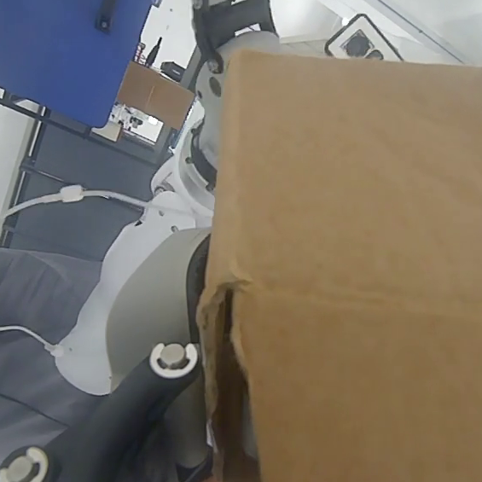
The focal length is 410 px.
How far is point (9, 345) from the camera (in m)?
0.749
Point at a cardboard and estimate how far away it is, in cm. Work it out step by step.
Position in the image: (144, 90)
Edges: (146, 113), (164, 76)
Size in pixels = sqrt((164 - 146)^2 + (113 - 76)^2) = 41 px
Real size: about 8.3 cm
Distance = focal length * real size / size in pixels = 410 * 8.3 / 41 = 83.0 cm
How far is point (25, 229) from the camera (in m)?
4.189
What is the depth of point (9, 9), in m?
0.504
